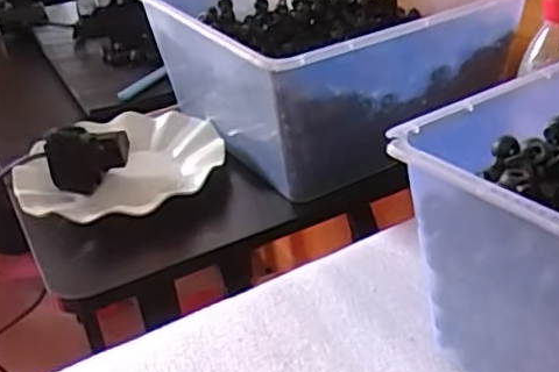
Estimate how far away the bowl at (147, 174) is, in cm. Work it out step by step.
Opposite edges: (12, 191), (224, 144)
Real size ≈ 20.5 cm
Size in pixels = √((224 - 12)² + (191 - 144)²) = 217 px
Focal length ≈ 700 px
Depth = focal length × real size / size in pixels = 700 × 20.5 / 217 = 66.1 cm
